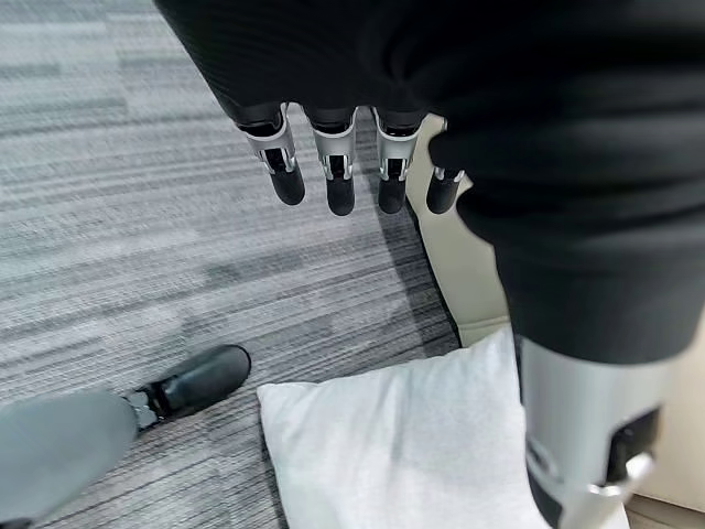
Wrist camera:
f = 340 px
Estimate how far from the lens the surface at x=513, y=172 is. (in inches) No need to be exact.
2 inches.

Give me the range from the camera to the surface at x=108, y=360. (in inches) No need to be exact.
19 inches.

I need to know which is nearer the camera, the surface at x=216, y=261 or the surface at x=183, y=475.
The surface at x=183, y=475.

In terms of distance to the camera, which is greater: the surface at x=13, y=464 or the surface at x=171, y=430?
The surface at x=171, y=430.

